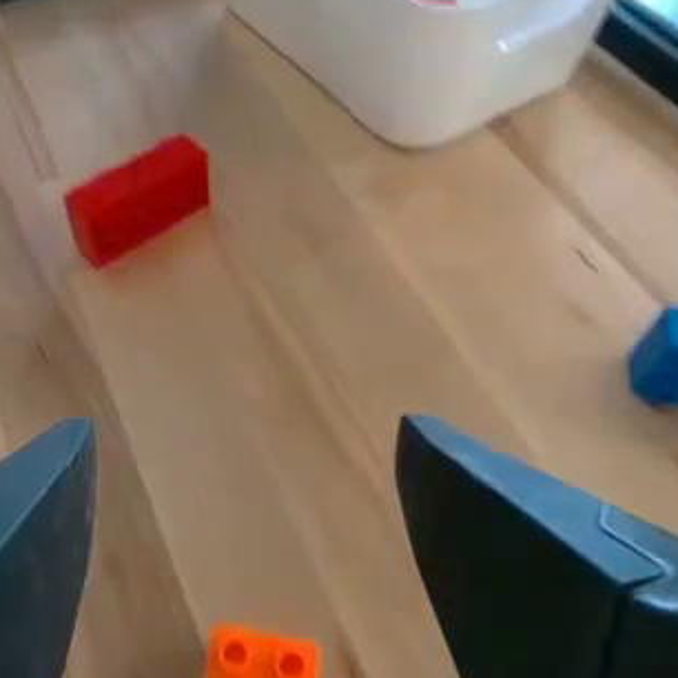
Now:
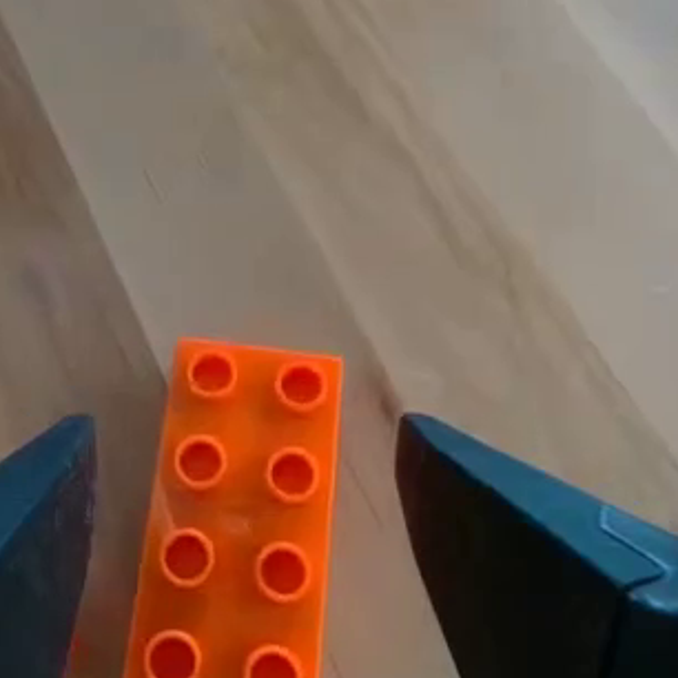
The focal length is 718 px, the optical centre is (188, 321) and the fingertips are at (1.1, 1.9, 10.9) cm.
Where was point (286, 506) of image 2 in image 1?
out of view
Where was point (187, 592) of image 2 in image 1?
out of view
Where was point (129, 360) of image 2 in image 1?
[179, 629]
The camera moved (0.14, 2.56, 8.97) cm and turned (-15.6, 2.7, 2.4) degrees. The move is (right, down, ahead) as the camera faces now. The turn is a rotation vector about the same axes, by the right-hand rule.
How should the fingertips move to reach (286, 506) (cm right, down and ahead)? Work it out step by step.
Same point in image 1: out of view, so can't triangulate
Estimated depth ≈ 12.3 cm
Right of the camera = (x - centre x) * depth / focal length = (286 - 188) * 12.3 / 718 = 1.7 cm
Down from the camera = (y - centre y) * depth / focal length = (506 - 321) * 12.3 / 718 = 3.2 cm
Offset = (right, down, depth) - fingertips = (1.7, 3.2, 12.3) - (1.1, 1.9, 10.9) = (0.6, 1.3, 1.4) cm
If I closed now, would that point be between the fingertips? maybe
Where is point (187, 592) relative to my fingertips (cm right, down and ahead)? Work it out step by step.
Same point in image 1: out of view, so can't triangulate
Estimated depth ≈ 11.8 cm
Right of the camera = (x - centre x) * depth / focal length = (187 - 188) * 11.8 / 718 = 0.0 cm
Down from the camera = (y - centre y) * depth / focal length = (592 - 321) * 11.8 / 718 = 4.5 cm
Offset = (right, down, depth) - fingertips = (0.0, 4.5, 11.8) - (1.1, 1.9, 10.9) = (-1.1, 2.6, 0.9) cm
If I closed now, would that point be between the fingertips? no
